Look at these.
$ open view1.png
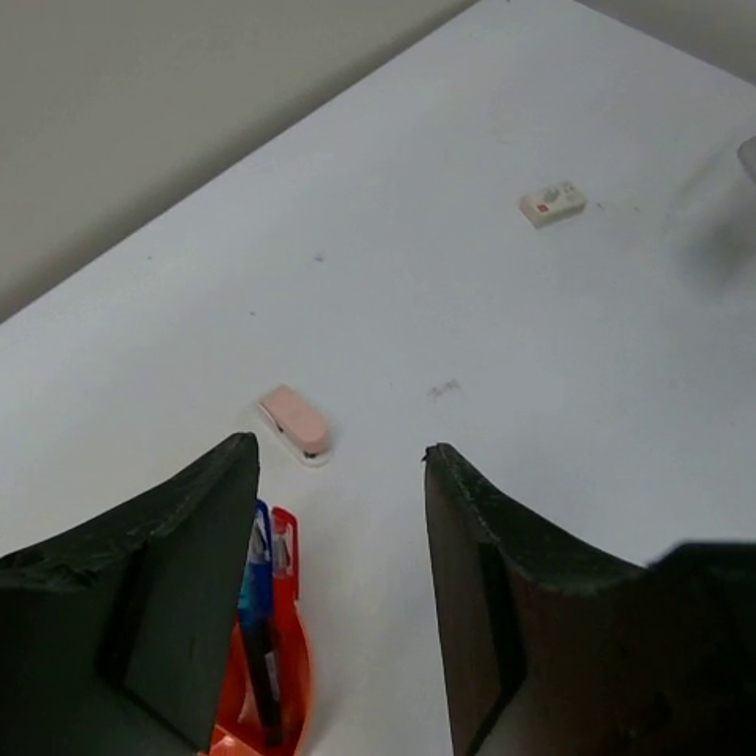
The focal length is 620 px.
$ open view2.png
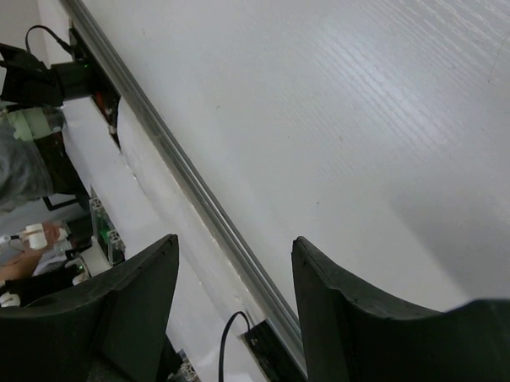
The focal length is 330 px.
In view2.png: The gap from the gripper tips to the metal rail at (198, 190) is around 30 centimetres.
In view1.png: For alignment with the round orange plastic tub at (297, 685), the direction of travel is left.
